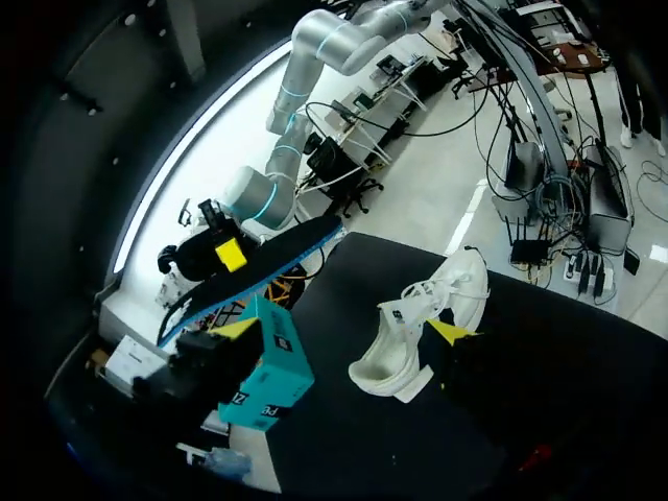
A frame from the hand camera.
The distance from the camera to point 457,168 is 171.9 cm.
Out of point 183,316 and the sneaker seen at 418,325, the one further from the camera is the sneaker seen at 418,325.
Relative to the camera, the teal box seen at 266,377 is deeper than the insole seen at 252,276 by 23.9 cm.
